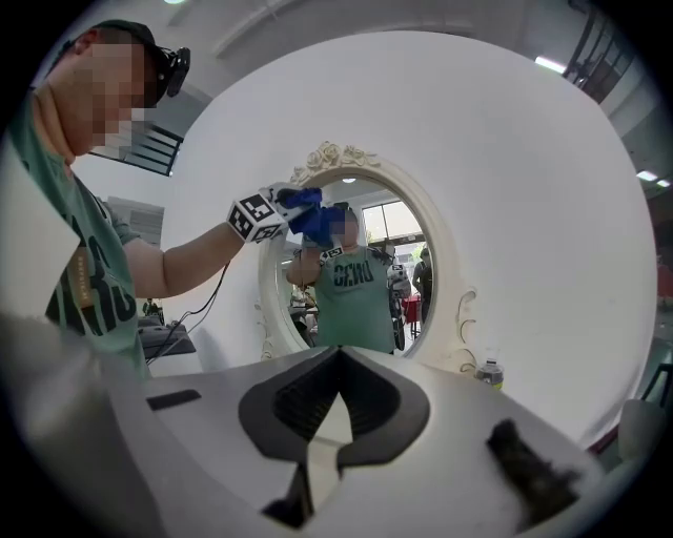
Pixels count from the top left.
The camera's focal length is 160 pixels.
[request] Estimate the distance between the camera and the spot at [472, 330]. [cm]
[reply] Roughly 27.1 centimeters from the viewpoint.
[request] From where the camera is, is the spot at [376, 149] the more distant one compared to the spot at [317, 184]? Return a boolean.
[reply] false
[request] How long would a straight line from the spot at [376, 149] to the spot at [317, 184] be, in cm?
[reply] About 18.8 centimeters.
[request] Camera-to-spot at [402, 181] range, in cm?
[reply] The camera is 32.0 centimeters from the spot at [402, 181].
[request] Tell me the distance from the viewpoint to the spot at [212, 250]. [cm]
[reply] Estimated at 29.5 centimeters.
